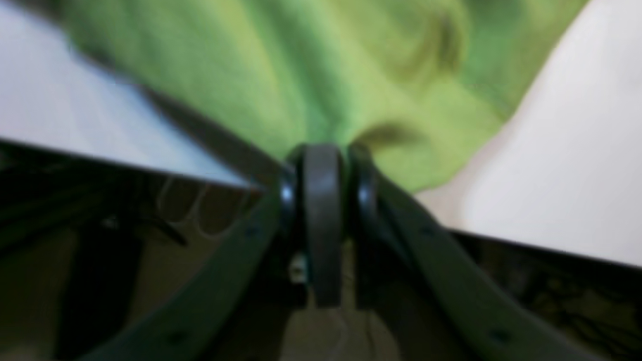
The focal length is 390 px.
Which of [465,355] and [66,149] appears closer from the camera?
[465,355]

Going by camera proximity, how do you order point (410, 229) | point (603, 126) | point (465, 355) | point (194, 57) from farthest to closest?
point (603, 126) → point (194, 57) → point (410, 229) → point (465, 355)

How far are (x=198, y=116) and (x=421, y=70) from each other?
0.308 ft

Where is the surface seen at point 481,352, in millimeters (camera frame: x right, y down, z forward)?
(22, 24, 51)

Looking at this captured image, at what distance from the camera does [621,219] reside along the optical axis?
220 mm

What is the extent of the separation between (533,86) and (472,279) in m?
0.17

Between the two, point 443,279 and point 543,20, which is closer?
point 443,279

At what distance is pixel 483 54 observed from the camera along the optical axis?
169 millimetres

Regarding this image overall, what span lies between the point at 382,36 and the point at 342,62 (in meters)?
0.03

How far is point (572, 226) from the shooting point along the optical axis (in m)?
0.21

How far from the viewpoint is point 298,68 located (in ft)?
0.49

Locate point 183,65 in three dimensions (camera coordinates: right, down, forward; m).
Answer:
(-0.049, -0.041, 0.144)

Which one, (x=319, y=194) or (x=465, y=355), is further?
(x=319, y=194)

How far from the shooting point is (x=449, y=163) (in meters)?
0.16

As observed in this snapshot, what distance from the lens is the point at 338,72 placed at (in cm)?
14.3

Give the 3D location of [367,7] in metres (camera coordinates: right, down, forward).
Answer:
(0.019, -0.071, 0.162)

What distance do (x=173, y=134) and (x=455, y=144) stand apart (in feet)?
0.38

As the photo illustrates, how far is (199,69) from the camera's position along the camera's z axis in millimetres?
144

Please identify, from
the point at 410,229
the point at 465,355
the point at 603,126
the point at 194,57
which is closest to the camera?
the point at 465,355

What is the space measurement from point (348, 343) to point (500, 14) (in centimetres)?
97.0

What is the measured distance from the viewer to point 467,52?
17.0cm

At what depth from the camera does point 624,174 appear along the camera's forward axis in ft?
0.71

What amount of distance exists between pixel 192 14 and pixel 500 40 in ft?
0.41
